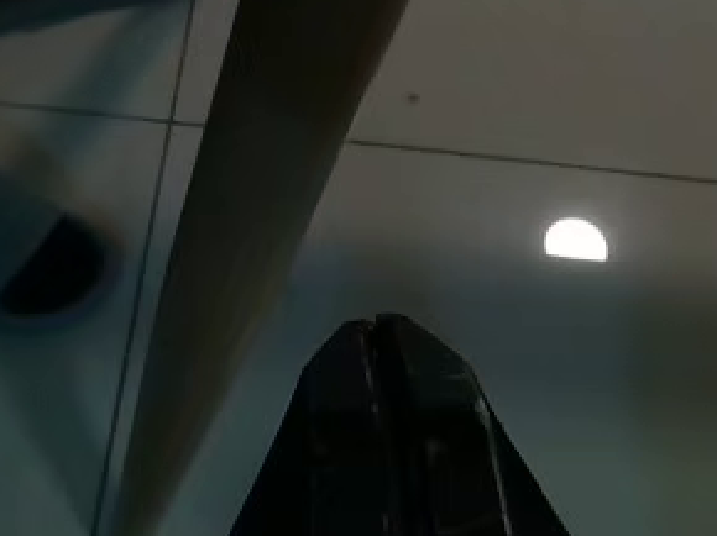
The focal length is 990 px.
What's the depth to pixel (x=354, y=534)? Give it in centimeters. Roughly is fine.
The z-distance from the camera to pixel (x=354, y=534) is 7 cm.

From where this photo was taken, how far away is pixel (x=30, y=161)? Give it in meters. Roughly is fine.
Pixel (x=30, y=161) has a depth from the camera of 0.77 m.

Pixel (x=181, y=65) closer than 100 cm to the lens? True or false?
true

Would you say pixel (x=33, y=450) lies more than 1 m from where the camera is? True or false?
false

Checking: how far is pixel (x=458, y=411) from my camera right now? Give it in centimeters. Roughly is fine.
Measured from the camera, pixel (x=458, y=411) is 8 cm away.

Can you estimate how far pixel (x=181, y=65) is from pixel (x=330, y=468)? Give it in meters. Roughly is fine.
The segment joining pixel (x=330, y=468) and pixel (x=181, y=65) has a length of 0.77 m.

